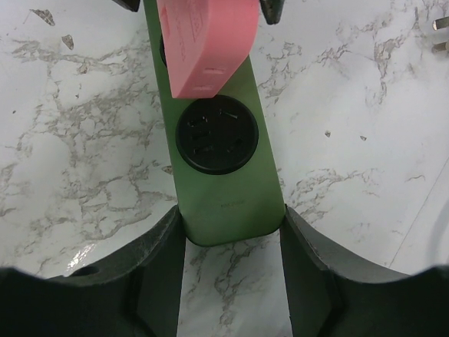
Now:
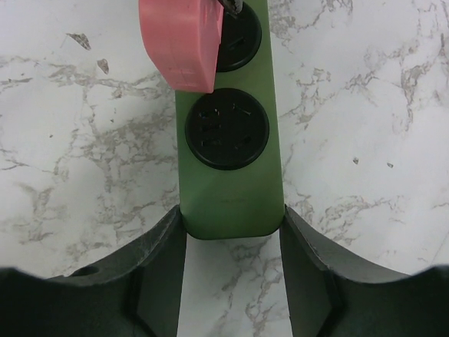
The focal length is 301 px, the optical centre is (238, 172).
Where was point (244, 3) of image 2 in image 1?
moved
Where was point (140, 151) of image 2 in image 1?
[106, 126]
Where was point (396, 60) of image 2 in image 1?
[369, 33]
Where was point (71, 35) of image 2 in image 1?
[35, 11]
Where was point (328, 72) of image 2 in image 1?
[299, 46]
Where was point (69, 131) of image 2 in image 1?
[33, 107]
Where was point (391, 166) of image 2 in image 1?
[364, 139]
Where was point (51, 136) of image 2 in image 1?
[14, 111]
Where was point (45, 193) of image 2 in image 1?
[8, 168]
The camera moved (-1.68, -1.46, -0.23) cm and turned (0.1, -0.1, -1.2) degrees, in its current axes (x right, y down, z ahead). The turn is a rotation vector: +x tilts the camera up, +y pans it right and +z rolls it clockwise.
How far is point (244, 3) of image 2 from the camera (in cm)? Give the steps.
Same point in image 1: it moved, so can't triangulate
Estimated depth ~ 13.5 cm
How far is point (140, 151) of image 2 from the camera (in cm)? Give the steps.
Same point in image 1: (106, 126)
Lens distortion: small
Corrected for the turn = (106, 126) rotated by (-0.1, 0.1, 1.2) degrees = (108, 124)
Shift in x = 108 - 140 = -32 px
Pixels from centre = 108 - 238 = -130 px
Depth = (focal length * move right - pixels from centre * move ahead) / shift = (301 * (-1.68) - (-130) * (-0.23)) / (-32) = (-505.68 - 29.9) / (-32) = -535.58 / (-32) = 16.7 cm
